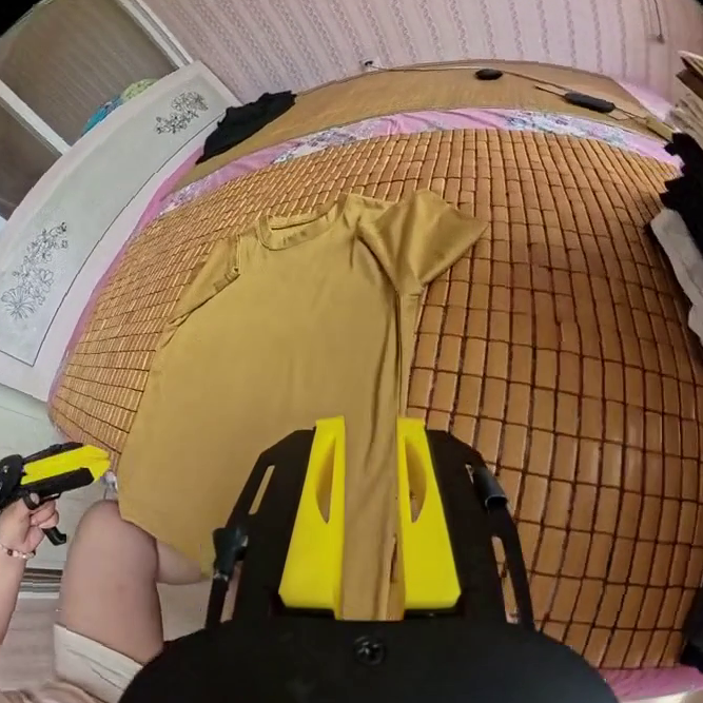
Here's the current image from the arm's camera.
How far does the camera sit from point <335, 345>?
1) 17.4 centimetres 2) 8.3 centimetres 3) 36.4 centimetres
3) 36.4 centimetres
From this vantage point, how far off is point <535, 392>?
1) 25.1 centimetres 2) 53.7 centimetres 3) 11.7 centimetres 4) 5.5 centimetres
1) 25.1 centimetres
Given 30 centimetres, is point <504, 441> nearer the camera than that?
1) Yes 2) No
1) Yes
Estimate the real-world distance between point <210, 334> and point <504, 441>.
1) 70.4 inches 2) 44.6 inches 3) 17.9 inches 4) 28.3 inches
3) 17.9 inches
